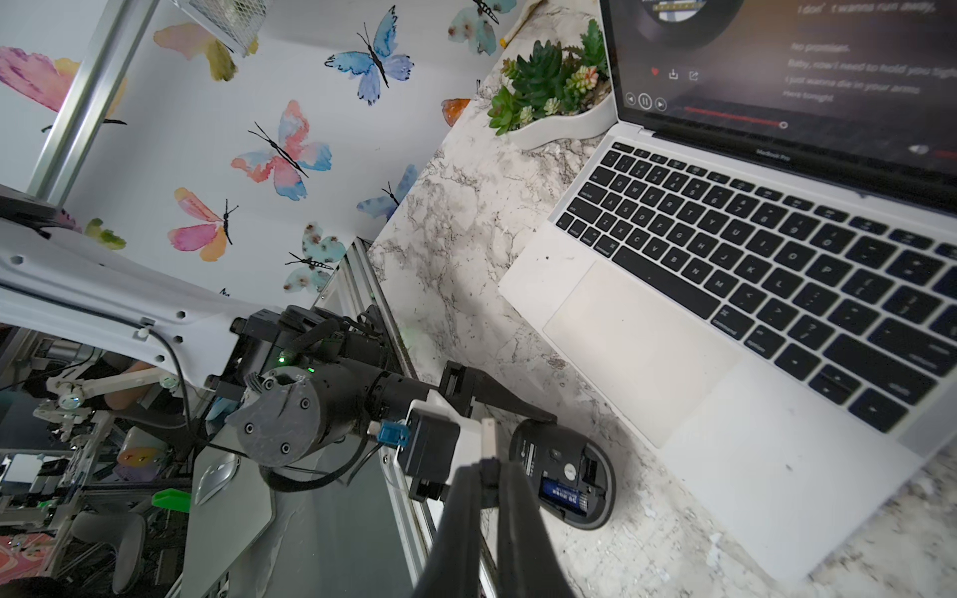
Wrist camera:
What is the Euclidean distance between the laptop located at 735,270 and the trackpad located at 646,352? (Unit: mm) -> 83 mm
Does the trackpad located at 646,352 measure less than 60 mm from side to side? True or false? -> false
